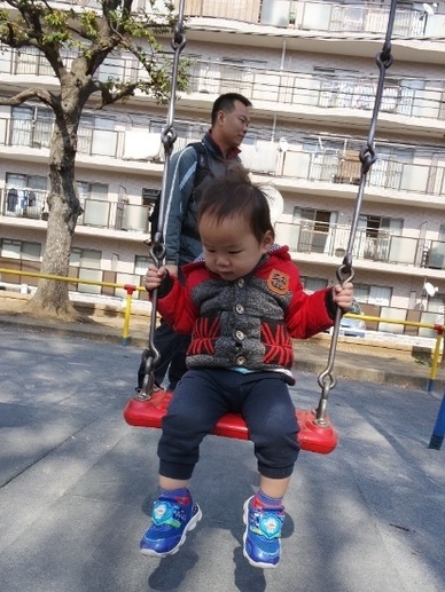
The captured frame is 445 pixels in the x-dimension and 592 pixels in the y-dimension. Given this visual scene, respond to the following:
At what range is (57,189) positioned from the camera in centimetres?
881

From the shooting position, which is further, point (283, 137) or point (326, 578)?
point (283, 137)

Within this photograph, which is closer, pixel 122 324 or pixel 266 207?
pixel 266 207

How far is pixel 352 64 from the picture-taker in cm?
1525

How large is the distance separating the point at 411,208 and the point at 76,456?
14.8m

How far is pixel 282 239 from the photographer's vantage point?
15605 mm

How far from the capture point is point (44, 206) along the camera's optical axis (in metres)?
16.3

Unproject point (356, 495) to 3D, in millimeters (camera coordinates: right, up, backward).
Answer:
(641, -957, -2499)

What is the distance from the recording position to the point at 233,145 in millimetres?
2413

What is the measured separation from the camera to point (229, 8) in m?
14.9

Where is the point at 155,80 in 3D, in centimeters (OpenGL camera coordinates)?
(-105, 336, -838)

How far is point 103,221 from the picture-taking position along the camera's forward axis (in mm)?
15933

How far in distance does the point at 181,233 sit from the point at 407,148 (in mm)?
14559

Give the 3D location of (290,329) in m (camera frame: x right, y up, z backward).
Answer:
(0.23, -0.11, -1.74)

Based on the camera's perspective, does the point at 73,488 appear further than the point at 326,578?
Yes

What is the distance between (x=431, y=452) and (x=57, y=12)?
730 cm

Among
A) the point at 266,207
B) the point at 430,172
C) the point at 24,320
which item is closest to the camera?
the point at 266,207

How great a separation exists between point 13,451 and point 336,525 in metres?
1.51

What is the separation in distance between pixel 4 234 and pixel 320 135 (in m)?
10.2

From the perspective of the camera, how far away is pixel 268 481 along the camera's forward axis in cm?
151

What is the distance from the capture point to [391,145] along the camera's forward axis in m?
15.3

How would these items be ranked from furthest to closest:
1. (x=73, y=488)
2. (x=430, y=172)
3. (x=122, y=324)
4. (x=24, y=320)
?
(x=430, y=172) > (x=122, y=324) > (x=24, y=320) > (x=73, y=488)

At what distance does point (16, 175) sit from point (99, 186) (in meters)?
2.71
